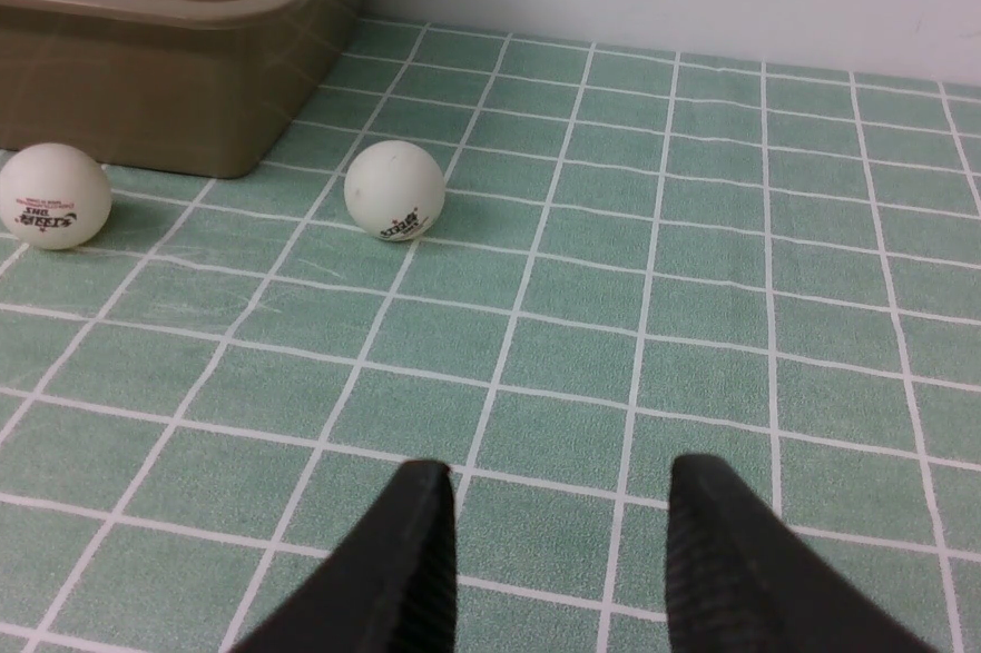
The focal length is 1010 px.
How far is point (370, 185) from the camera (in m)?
0.39
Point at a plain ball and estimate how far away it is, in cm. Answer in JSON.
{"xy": [51, 184], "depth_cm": 37.3}
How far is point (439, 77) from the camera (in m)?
0.54
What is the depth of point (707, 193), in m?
0.46
